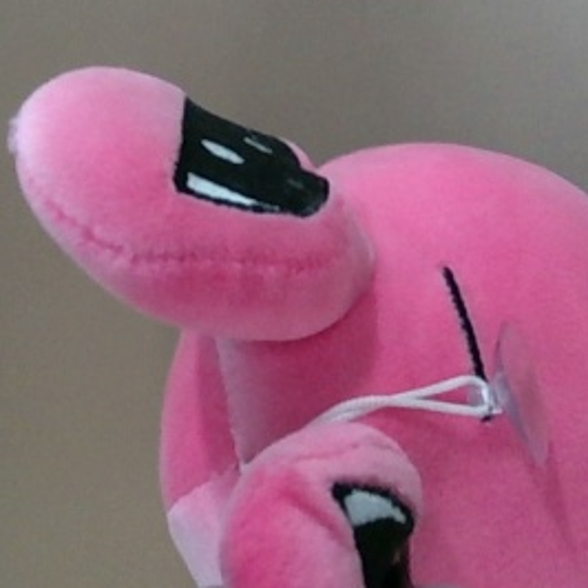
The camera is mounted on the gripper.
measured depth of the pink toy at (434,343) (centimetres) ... 20.1
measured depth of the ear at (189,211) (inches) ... 6.1
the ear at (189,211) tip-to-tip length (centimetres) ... 7.9
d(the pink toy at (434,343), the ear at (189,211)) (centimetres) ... 7.2
